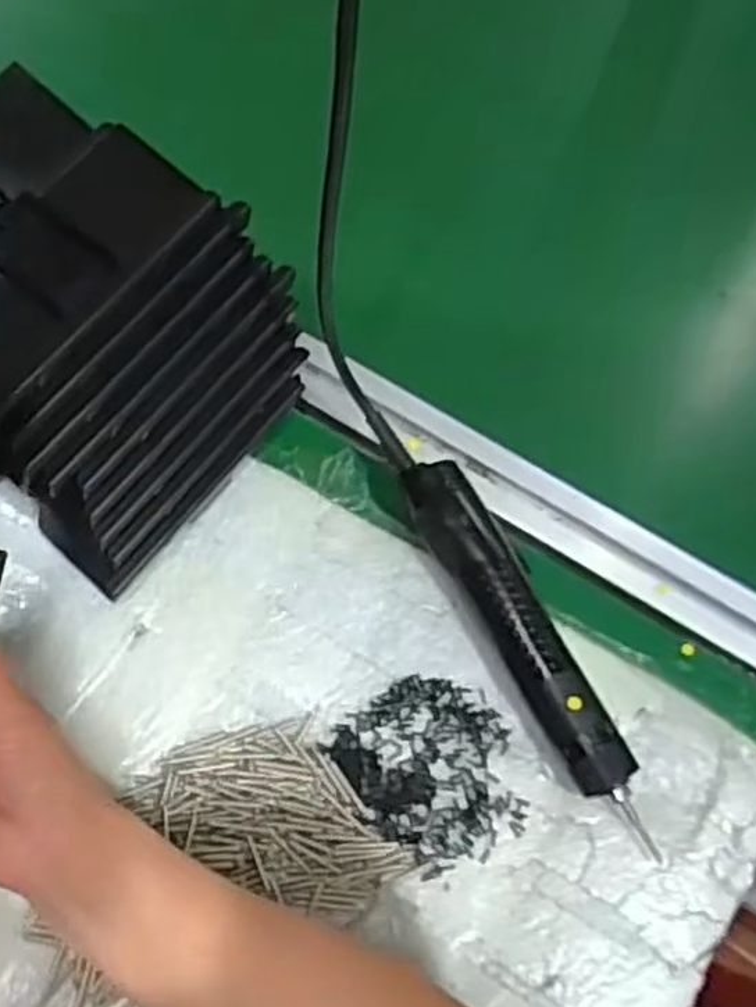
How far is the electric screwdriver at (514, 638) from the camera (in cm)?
53.1
